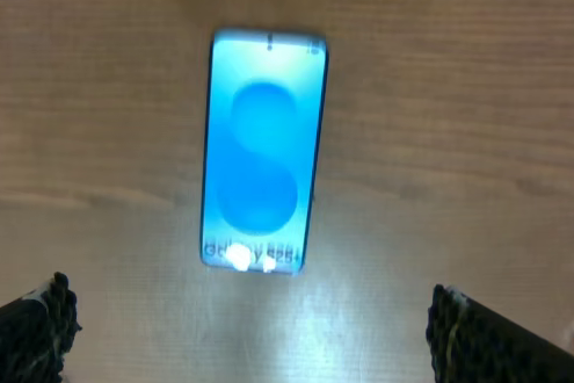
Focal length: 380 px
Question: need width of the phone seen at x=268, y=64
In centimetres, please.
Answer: roughly 7 centimetres

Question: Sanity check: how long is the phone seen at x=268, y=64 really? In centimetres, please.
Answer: roughly 16 centimetres

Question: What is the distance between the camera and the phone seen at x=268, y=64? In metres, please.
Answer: roughly 0.24 metres

